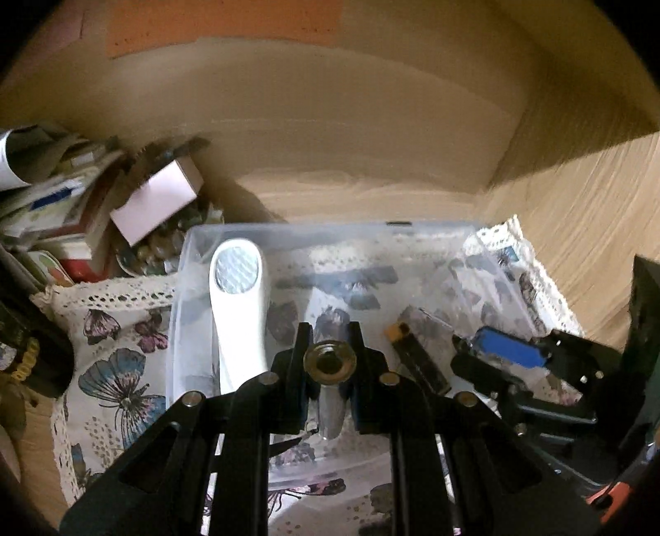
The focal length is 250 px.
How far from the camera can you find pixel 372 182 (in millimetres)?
304

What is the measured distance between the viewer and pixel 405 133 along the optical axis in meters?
0.260

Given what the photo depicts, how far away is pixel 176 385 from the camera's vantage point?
9.3 cm

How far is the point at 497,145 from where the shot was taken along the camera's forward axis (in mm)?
301

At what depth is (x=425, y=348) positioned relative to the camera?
213mm

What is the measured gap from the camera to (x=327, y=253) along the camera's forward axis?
25.5 cm

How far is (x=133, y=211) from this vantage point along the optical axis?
14.5cm

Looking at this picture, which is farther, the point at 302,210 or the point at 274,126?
the point at 302,210

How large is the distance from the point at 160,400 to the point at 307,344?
0.135m

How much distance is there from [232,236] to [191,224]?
0.187ft

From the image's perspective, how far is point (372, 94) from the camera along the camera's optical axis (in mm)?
213

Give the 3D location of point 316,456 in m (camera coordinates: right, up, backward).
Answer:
(-0.009, -0.131, -0.137)

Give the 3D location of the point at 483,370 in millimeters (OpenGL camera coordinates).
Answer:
(93, -63, -123)

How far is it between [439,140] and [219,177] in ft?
0.890

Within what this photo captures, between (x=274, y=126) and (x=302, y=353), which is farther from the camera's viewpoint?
(x=274, y=126)

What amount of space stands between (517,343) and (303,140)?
261 mm

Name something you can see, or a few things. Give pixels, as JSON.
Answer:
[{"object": "clear rectangular plastic bin", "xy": [288, 230]}]
